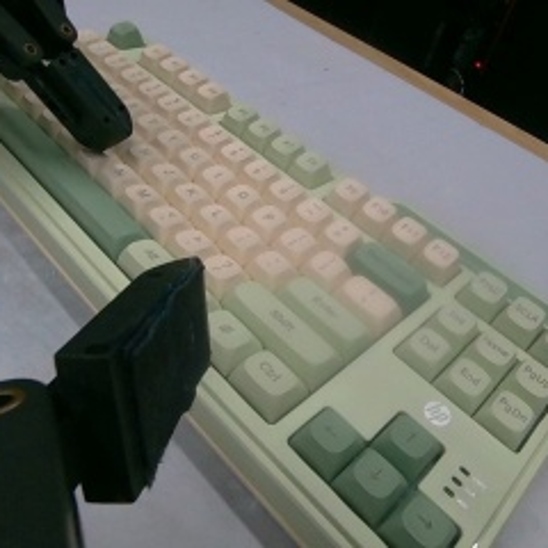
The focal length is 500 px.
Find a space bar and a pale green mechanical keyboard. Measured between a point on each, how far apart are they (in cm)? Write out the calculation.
Space bar: pixel (99, 213), depth ≈ 20.6 cm
Pale green mechanical keyboard: pixel (384, 405), depth ≈ 17.7 cm
Difference in the image plane ≈ 13.7 cm
Depth difference = 20.6 - 17.7 = 2.9 cm
Straight-line distance = √(difference in the image plane² + depth difference²) = √(13.7² + 2.9²) = 14.0 cm
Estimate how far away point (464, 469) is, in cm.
16.6
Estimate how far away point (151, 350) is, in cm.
7.2
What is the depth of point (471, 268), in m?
0.24
